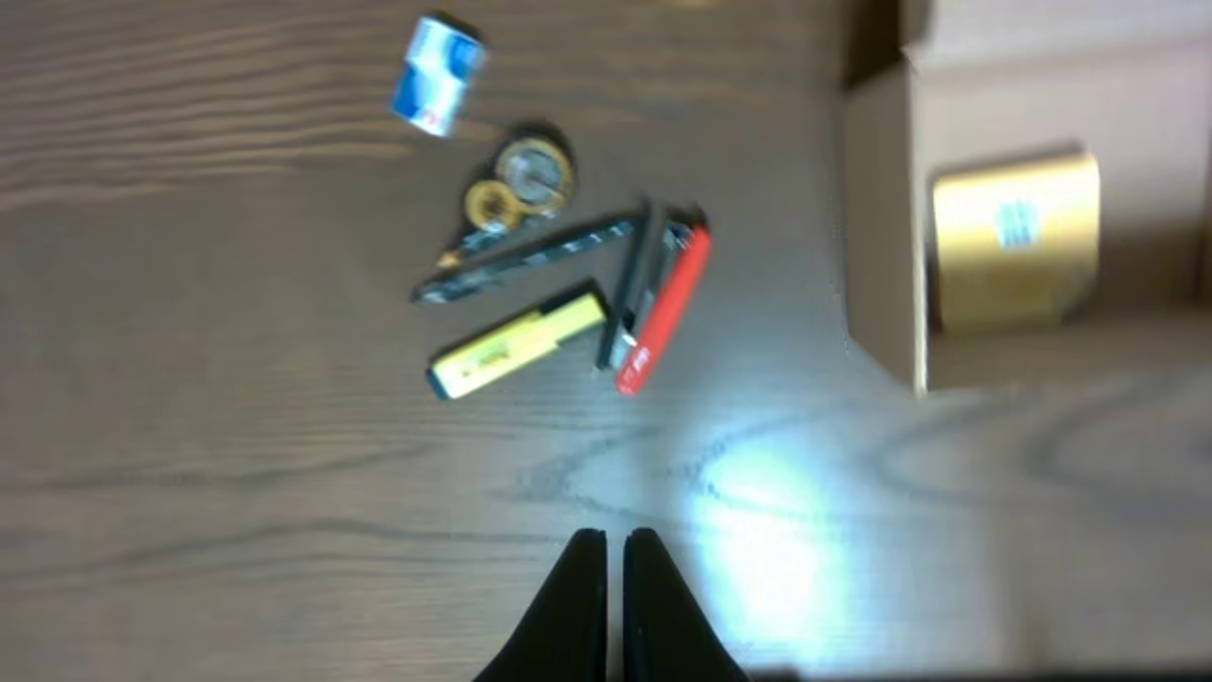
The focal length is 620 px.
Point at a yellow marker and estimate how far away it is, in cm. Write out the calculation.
Location: (527, 338)
Edges: (432, 385), (599, 303)
Apparent size = sqrt((599 - 432)**2 + (385 - 303)**2) = 186 px
Physical size ~ 11.5 cm
Distance from the camera = focal length * physical size / apparent size = 620 * 11.5 / 186 = 38.3 cm
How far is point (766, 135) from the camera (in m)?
0.333
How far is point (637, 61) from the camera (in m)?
0.329
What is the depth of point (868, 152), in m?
0.297
